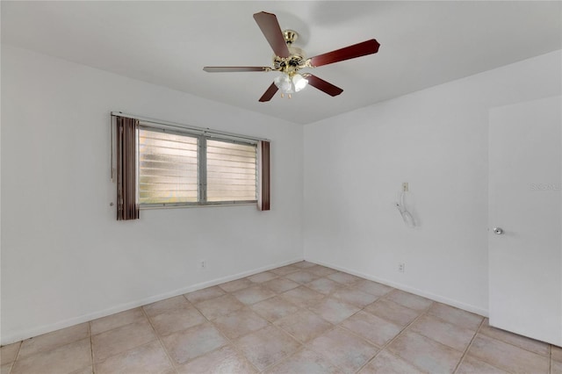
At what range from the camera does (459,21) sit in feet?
5.93

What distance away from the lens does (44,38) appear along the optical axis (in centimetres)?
204

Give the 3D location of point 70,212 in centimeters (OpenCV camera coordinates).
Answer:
(-208, 26, 242)

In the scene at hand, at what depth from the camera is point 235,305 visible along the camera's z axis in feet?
9.23

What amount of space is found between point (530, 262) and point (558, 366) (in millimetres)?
793

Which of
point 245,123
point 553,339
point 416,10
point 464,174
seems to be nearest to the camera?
point 416,10

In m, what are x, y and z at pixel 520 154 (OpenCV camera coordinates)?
(2.25, -0.31, 2.29)

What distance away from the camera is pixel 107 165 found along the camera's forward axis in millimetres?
2611

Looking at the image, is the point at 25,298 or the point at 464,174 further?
the point at 464,174

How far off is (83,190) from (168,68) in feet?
4.96

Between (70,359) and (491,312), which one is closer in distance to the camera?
(70,359)

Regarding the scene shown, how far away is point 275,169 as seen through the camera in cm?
422

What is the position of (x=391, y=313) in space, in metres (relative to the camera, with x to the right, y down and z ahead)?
(1.19, 1.37, 2.63)

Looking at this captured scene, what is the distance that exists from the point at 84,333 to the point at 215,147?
7.97ft

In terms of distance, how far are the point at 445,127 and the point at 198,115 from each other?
3.08 m

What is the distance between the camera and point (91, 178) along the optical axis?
2531 mm

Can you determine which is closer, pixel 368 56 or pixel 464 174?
pixel 368 56

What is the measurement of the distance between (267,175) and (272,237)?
1068mm

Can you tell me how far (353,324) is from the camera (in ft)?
7.92

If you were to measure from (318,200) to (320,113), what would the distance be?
1.50 m

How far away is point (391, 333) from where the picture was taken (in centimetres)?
226

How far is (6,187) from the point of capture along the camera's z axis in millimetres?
2131

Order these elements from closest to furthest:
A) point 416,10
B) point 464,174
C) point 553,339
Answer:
point 416,10
point 553,339
point 464,174
